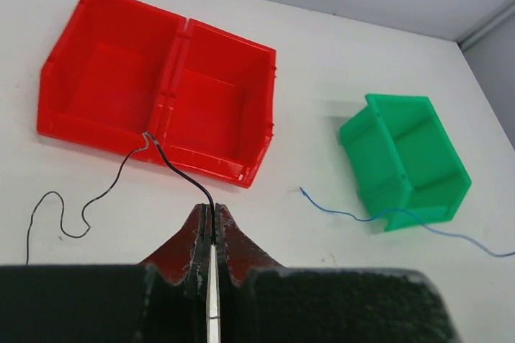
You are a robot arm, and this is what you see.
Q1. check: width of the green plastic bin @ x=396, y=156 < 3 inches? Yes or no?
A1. no

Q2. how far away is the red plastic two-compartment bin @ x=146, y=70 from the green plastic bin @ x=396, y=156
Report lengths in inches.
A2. 13.4 inches

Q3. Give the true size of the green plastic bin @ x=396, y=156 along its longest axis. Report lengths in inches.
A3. 7.7 inches

